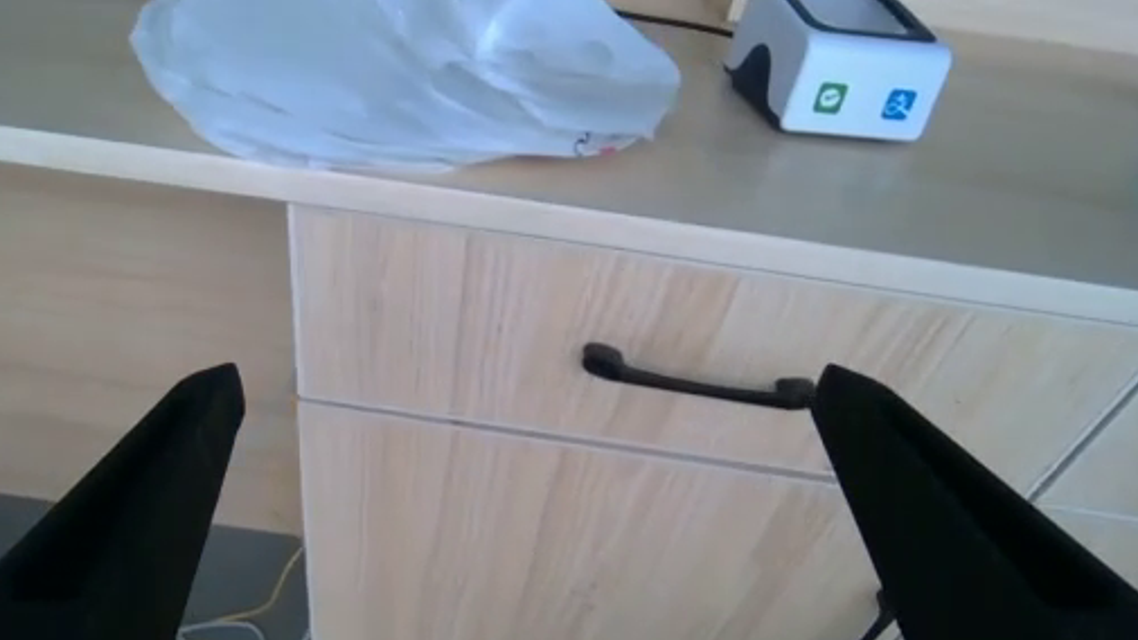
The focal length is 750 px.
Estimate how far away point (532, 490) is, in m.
0.519
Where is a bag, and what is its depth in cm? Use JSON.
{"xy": [431, 84], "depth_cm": 34.0}
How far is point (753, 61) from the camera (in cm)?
47.5
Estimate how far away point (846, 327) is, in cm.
40.5
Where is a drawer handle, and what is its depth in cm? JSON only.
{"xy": [602, 359], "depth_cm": 42.4}
